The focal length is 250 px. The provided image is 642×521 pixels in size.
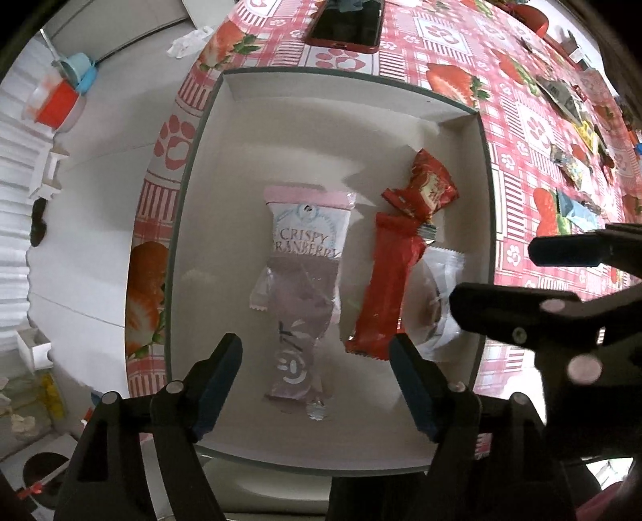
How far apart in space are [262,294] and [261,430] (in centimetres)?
11.1

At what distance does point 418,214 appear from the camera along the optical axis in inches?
5.68

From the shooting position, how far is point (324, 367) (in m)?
0.163

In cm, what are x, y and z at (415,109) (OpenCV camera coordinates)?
(8.1, -13.5, 15.8)

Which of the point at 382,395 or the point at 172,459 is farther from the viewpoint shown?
the point at 382,395

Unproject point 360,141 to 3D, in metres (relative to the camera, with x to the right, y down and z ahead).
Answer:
(0.034, -0.099, 0.164)

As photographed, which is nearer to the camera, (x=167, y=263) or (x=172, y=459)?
(x=172, y=459)

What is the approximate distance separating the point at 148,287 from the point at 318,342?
126mm

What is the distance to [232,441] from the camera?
0.522ft

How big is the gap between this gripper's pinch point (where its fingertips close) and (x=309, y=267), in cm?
4.2

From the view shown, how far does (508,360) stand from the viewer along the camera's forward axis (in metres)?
0.170

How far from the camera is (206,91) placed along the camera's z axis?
154 mm

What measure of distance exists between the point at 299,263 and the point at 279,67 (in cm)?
15.0

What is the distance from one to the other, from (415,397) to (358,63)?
26.6 cm

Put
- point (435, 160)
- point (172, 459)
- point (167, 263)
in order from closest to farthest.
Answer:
point (172, 459) → point (167, 263) → point (435, 160)

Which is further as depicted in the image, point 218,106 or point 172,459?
point 218,106

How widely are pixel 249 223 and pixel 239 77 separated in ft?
0.389

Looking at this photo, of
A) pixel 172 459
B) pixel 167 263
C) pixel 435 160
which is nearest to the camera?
pixel 172 459

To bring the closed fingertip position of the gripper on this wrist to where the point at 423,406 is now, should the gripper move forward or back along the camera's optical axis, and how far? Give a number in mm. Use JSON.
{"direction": "back", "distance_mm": 61}

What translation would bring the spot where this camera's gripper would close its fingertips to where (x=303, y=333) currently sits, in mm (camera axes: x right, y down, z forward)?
(-7, 3, 24)

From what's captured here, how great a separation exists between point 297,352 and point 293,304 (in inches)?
1.32

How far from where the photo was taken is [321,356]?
0.163 m

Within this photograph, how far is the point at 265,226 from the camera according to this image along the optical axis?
0.161 metres

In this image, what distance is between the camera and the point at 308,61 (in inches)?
6.76

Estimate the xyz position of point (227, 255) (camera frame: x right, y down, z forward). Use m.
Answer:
(-0.060, -0.012, 0.161)

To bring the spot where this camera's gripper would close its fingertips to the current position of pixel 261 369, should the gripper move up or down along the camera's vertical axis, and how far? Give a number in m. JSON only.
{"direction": "down", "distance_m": 0.033}

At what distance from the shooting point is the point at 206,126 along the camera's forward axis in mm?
138
